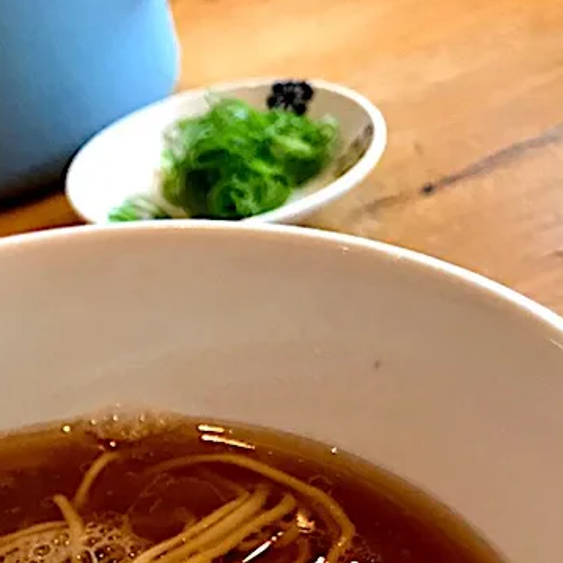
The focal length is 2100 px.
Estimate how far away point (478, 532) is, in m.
0.451
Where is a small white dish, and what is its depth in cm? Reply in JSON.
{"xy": [143, 147], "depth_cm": 60.7}
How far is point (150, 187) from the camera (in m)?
0.599
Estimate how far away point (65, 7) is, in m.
0.587
